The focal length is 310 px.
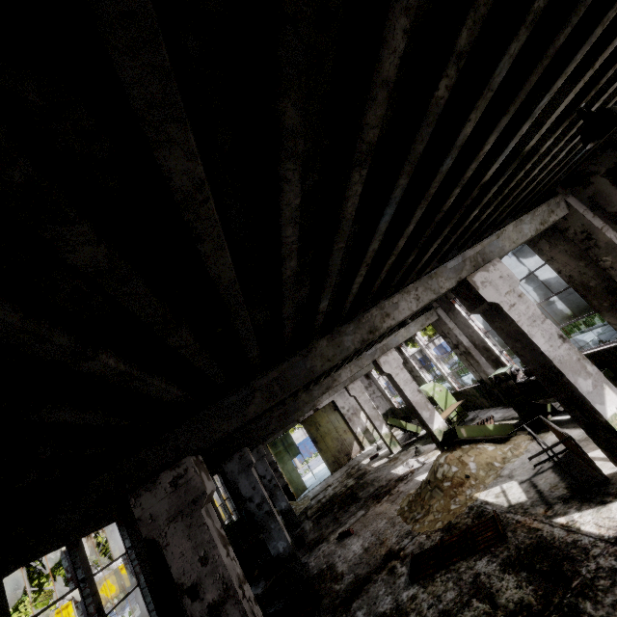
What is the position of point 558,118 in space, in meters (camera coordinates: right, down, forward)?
(2.79, -2.12, 3.44)

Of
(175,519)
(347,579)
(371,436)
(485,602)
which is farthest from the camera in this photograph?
(371,436)

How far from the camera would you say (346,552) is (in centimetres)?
868

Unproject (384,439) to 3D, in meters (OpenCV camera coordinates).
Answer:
(3.82, 6.60, 15.58)

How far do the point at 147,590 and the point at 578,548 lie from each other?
9062mm

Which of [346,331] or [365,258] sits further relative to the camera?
[346,331]

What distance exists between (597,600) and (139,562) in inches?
362

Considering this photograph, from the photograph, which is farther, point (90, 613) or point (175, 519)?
point (90, 613)

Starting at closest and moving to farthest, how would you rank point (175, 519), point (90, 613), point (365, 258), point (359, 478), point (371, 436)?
point (365, 258) → point (175, 519) → point (90, 613) → point (359, 478) → point (371, 436)

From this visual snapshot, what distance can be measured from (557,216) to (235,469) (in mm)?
10364

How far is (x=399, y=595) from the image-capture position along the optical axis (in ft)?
18.8

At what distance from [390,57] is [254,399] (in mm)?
4094

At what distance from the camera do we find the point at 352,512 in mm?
11383

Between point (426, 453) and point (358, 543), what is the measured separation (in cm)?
480

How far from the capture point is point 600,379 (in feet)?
15.9

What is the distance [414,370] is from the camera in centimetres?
1638

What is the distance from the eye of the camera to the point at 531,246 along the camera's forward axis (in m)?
7.69

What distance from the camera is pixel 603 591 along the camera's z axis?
3613 millimetres

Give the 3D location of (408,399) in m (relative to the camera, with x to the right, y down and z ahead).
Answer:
(3.41, 3.12, 10.55)

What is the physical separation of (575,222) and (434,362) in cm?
897

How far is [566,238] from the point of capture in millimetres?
6926

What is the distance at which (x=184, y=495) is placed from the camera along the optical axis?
3895 millimetres

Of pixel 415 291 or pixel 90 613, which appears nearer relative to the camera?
pixel 415 291
